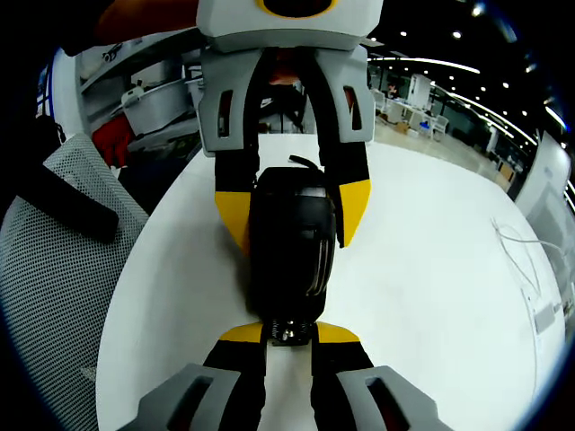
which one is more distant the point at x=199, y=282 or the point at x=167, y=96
the point at x=167, y=96
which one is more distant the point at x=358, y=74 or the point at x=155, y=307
the point at x=155, y=307
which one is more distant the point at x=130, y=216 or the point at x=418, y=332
the point at x=130, y=216
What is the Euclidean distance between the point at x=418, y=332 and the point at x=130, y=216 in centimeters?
roughly 34.3 cm
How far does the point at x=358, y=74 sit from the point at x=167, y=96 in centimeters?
roughly 125.9 cm
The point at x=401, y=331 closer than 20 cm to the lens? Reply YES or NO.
YES
